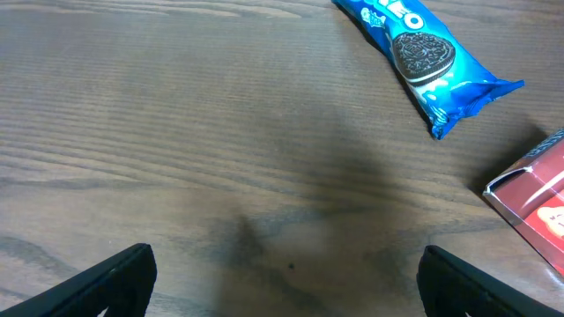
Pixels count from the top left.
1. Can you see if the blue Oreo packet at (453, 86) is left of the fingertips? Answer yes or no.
No.
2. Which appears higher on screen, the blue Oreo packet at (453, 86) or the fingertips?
The blue Oreo packet at (453, 86) is higher in the photo.
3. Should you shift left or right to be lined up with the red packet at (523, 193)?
That's right.
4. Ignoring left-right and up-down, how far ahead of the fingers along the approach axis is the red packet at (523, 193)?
Looks like 0.053 metres.
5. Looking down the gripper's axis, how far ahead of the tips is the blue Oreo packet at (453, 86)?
Around 0.113 metres forward.
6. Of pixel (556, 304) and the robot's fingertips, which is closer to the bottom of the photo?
Pixel (556, 304) is closer to the bottom edge than the robot's fingertips.
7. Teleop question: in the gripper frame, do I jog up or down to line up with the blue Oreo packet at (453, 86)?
Move up.
